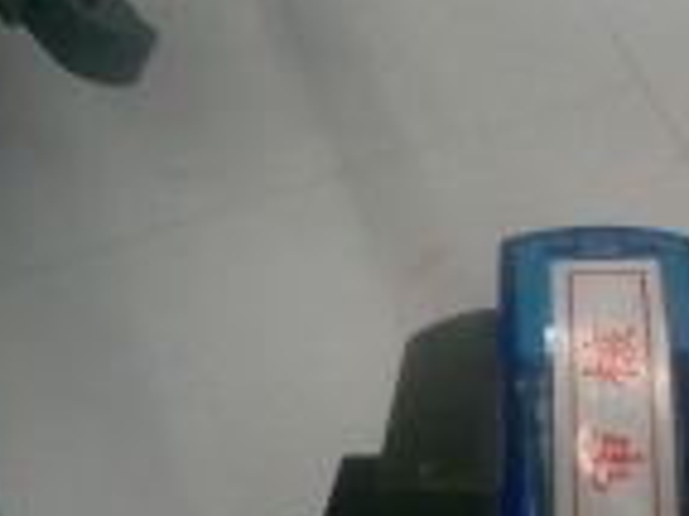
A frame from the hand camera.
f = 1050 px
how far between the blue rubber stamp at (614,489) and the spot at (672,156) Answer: Looks like 8.9 inches.
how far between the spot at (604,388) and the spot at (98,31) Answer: Looks like 5.1 inches.
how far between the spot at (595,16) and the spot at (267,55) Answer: Looks like 4.1 inches.
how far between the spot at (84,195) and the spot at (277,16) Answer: Looks like 3.4 inches.
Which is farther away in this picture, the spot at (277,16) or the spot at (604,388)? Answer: the spot at (277,16)
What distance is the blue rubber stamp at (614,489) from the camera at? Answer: I'd say 3.3 inches.
